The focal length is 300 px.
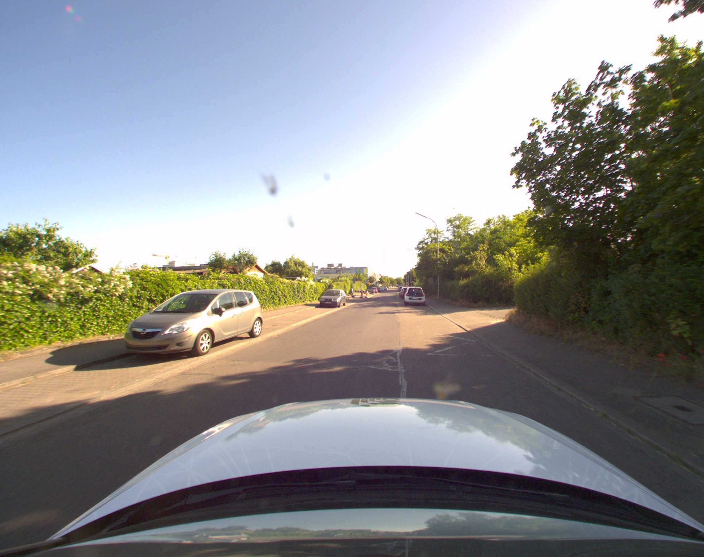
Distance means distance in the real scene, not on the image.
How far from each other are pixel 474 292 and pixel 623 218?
14602 mm

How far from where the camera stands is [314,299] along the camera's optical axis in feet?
101

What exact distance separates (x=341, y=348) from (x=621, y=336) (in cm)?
584

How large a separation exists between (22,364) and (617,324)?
11.3 metres

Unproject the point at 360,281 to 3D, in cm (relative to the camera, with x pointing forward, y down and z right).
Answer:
(7572, 83, 236)

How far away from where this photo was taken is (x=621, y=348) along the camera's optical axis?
18.2ft

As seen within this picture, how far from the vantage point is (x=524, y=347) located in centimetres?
693

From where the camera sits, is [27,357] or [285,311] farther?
[285,311]

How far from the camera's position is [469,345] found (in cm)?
746

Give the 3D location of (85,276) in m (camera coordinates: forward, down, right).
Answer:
(8.99, -0.06, -7.53)

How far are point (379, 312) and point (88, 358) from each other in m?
13.2

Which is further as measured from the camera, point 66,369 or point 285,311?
point 285,311

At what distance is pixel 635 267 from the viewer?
18.3 ft

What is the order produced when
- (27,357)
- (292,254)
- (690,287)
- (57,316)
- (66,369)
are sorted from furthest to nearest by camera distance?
(292,254) → (57,316) → (27,357) → (66,369) → (690,287)

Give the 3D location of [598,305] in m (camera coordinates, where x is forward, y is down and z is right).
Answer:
(6.25, 0.59, 5.50)

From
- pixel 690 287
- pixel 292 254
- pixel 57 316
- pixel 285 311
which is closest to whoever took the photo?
pixel 690 287

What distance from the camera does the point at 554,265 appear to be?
8.49 m

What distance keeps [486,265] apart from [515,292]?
550 inches

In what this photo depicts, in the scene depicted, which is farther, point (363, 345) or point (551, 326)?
point (551, 326)

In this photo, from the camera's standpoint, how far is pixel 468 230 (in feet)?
142

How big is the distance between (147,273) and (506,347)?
11.9 m

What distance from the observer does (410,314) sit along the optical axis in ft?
52.8

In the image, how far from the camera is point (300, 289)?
2555cm
